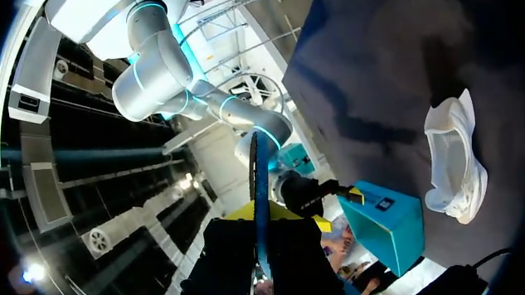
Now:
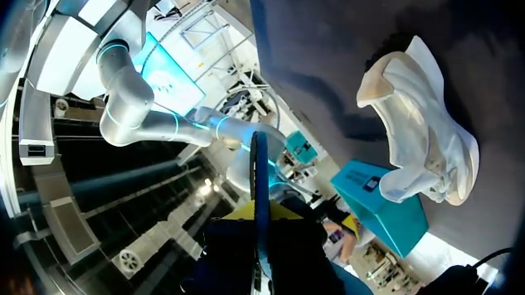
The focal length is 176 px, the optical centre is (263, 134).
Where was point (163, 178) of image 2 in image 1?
[146, 164]
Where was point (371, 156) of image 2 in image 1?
[386, 179]
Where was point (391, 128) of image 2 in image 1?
[434, 154]
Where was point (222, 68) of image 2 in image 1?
[229, 66]
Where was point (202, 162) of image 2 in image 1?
[186, 156]
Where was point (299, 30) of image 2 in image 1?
[360, 50]
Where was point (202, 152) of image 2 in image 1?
[189, 145]
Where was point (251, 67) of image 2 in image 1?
[258, 72]
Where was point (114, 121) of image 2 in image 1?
[140, 85]
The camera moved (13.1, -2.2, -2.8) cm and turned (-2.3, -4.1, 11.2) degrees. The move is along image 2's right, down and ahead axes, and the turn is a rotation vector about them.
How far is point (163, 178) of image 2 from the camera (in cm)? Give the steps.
In image 1: (146, 164)
Lens distortion: too large to triangulate
Depth ≈ 538.0 cm
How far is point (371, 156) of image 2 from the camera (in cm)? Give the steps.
In image 1: (386, 179)
Lens distortion: too large to triangulate
Depth ≈ 48.4 cm
